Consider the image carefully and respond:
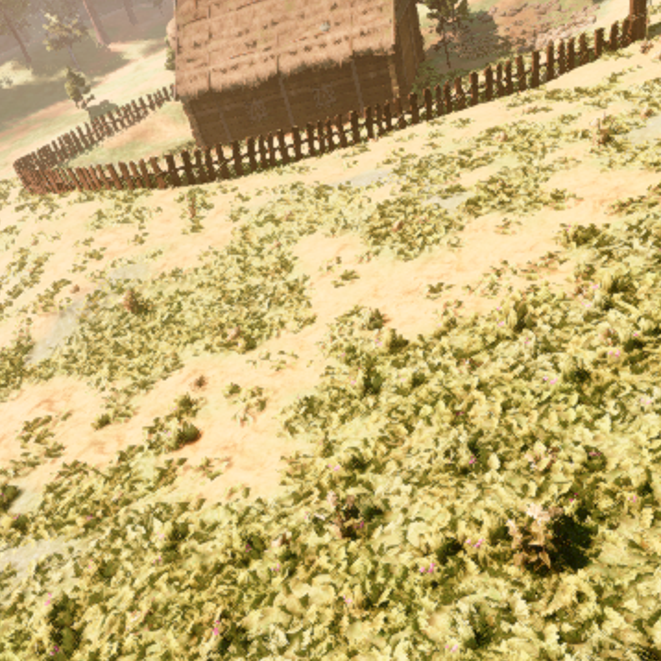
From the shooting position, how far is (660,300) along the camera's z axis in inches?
425

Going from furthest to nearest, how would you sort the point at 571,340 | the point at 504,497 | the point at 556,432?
the point at 571,340 → the point at 556,432 → the point at 504,497

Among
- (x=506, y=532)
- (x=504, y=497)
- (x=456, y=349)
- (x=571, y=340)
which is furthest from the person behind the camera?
(x=456, y=349)

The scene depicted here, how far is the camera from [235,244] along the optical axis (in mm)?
19690

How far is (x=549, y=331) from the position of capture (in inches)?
447

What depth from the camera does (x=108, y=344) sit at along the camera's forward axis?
17.0 m

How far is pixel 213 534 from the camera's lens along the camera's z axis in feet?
30.6

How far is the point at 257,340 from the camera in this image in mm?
15208

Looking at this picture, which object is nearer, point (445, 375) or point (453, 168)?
point (445, 375)

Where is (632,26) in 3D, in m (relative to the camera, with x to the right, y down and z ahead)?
(11.62, -11.67, 24.44)

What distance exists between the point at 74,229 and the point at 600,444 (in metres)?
19.7

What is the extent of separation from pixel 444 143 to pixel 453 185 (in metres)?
4.00

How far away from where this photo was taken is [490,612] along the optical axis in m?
6.52

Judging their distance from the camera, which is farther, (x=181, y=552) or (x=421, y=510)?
(x=181, y=552)

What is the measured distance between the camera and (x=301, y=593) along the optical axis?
7557 mm

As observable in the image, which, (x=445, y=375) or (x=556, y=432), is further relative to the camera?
(x=445, y=375)

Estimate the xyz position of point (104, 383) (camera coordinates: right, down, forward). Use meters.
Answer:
(-6.09, 1.45, 15.46)

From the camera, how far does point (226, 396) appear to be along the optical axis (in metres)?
13.3

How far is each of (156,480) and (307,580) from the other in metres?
4.65

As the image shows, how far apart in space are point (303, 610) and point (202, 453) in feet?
16.3

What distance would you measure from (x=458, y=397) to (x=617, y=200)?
24.8ft

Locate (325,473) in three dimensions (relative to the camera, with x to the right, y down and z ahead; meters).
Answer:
(-0.10, 2.46, 9.90)

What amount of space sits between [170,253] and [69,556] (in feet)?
38.9
